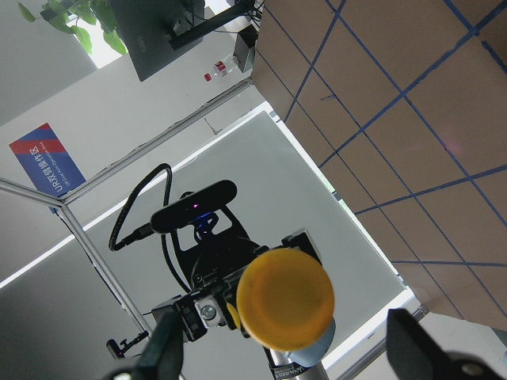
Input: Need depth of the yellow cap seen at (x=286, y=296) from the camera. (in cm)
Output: 15.3
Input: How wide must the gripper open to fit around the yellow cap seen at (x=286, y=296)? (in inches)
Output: 1.6
